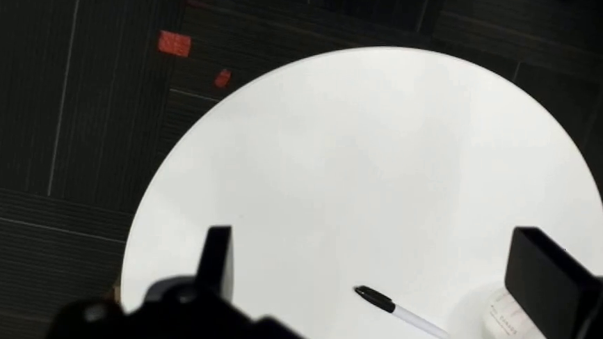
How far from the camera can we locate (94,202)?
122.9 cm

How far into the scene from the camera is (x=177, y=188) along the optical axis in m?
0.554

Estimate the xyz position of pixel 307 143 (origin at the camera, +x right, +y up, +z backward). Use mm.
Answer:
(6, 29, -572)

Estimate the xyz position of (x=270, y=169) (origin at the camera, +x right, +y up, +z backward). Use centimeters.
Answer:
(-3.6, 0.0, -57.1)

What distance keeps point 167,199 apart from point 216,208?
55mm

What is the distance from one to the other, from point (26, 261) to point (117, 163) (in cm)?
34.1

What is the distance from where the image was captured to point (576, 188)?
638mm

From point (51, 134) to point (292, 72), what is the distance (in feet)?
2.829

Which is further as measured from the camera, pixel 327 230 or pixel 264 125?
pixel 327 230

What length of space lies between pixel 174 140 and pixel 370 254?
29.53 inches

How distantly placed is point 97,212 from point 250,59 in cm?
53.1

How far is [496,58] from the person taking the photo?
133.1 cm

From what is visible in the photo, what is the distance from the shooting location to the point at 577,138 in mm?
1418

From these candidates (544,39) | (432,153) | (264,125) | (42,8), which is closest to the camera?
(264,125)

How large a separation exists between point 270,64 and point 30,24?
549 millimetres

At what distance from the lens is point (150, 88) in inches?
47.21

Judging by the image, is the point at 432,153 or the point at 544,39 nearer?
the point at 432,153

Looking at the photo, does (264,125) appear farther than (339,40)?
No

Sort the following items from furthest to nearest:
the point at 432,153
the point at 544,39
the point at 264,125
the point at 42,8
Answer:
the point at 544,39 > the point at 42,8 > the point at 432,153 > the point at 264,125

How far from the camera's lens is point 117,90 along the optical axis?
118.8cm

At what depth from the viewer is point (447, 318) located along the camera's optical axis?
2.140 feet

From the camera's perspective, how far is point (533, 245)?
0.484 ft

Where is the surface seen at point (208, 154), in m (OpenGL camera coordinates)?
(-0.102, 0.017, -0.552)
